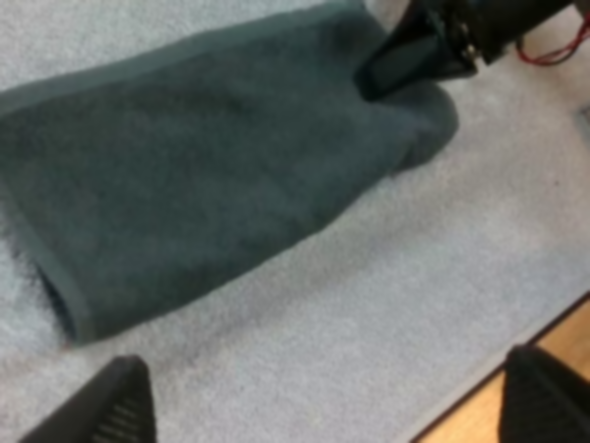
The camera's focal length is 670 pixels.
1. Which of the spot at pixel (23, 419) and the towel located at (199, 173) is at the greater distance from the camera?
the towel located at (199, 173)
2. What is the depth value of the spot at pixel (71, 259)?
0.34 m
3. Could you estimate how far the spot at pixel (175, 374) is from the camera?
0.35 m
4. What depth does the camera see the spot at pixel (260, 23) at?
0.44 m
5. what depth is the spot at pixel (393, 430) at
0.40 m
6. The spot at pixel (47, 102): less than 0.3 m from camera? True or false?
false
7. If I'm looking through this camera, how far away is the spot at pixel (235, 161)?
0.40 m
